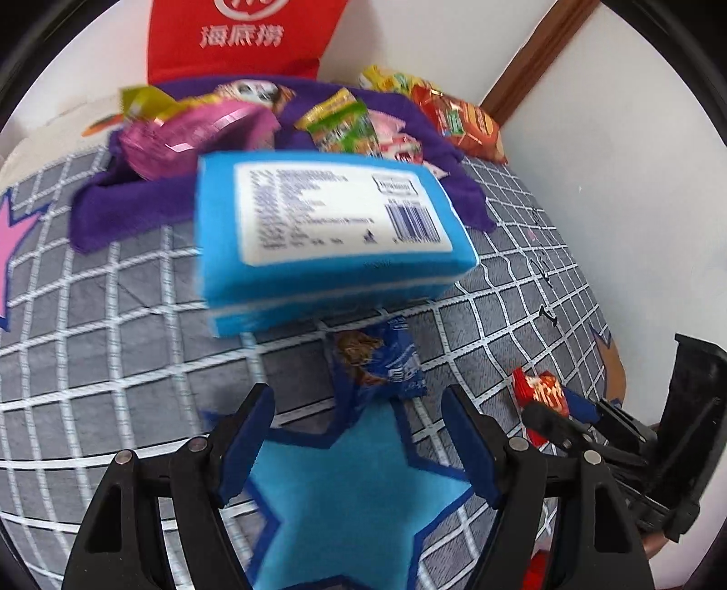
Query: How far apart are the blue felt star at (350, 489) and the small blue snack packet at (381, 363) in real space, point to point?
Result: about 7.2 cm
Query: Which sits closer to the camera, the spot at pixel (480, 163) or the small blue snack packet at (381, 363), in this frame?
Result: the small blue snack packet at (381, 363)
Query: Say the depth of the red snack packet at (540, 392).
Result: about 15.1 cm
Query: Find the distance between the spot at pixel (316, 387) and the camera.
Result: about 14.5 cm
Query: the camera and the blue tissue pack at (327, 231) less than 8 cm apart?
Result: no
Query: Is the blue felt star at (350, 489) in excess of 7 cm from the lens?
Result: yes
